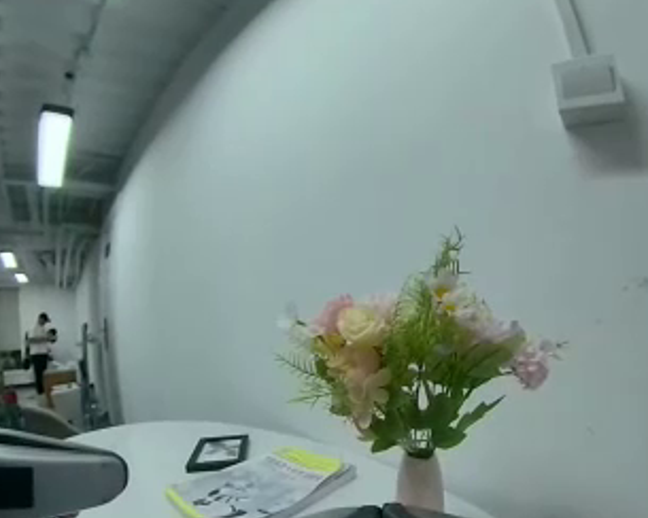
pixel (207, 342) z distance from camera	112.8 centimetres
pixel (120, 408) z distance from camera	271.9 centimetres
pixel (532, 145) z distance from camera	41.8 centimetres
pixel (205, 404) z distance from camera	112.6 centimetres
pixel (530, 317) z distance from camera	37.9 centimetres
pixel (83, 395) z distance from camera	375.3 centimetres
